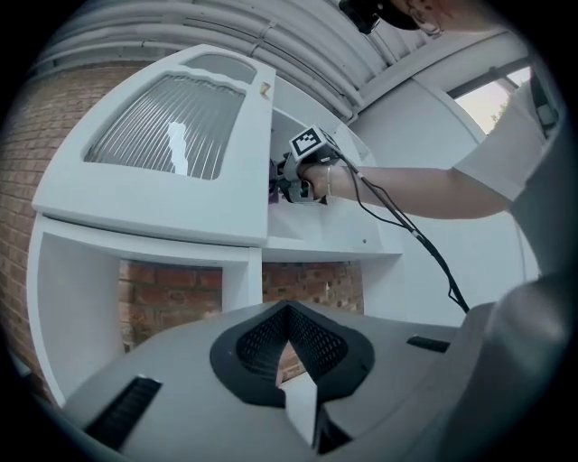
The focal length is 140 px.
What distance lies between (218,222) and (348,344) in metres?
0.135

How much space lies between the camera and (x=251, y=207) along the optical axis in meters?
0.147

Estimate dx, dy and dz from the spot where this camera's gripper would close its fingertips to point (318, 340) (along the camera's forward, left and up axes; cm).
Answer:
(-4.3, -0.9, -1.2)

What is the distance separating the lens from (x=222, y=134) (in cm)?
15.5

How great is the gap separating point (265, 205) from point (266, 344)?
13.4 cm

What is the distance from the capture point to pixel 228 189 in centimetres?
13.7

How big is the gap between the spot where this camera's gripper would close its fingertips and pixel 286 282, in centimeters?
44.2

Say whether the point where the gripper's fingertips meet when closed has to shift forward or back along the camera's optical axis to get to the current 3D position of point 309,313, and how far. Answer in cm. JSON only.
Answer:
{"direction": "back", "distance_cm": 2.7}

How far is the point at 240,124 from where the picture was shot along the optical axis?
0.559ft

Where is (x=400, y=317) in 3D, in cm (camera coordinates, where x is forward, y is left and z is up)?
(49.1, -54.8, -43.0)

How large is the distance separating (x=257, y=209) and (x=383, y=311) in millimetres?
813

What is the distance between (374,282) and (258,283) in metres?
0.738

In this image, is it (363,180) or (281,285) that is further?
(281,285)

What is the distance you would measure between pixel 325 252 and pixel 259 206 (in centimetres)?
14.7

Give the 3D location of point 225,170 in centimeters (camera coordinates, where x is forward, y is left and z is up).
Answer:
(14.1, 7.3, 6.9)

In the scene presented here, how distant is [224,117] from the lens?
0.165 m

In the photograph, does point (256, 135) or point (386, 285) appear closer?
point (256, 135)

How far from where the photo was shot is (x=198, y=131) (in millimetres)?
139

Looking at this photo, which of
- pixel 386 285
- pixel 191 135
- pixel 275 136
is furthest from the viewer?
pixel 386 285

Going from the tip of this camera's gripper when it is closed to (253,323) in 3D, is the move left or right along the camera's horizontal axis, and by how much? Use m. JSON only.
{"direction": "left", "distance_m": 0.029}

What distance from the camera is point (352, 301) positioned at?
0.747 m

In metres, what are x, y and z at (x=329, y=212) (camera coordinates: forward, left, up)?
(0.593, -0.179, 0.078)

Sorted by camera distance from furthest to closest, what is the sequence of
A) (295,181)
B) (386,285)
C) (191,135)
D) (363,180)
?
(386,285) → (295,181) → (363,180) → (191,135)

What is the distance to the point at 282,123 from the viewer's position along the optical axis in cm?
30.3

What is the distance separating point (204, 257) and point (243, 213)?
0.198 feet

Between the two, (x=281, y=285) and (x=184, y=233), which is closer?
(x=184, y=233)

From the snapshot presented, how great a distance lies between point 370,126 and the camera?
3.379ft
